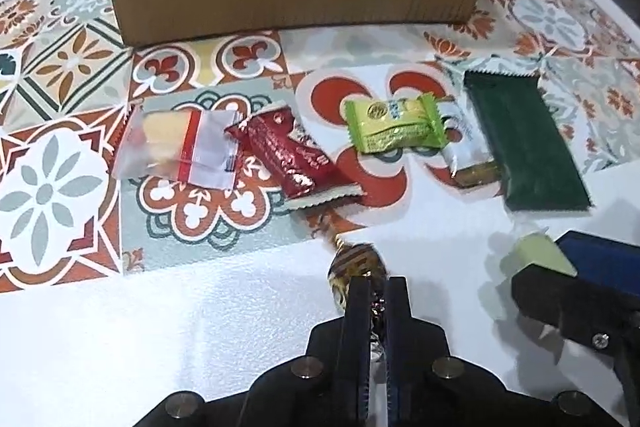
which direction does the dark green packet near (523,139) need to be dragged to reach the red packet near (293,156), right or left?

Left.

Determine if the dark green packet near (523,139) sits right or left of the light green packet near (394,122) in the picture.

Right.

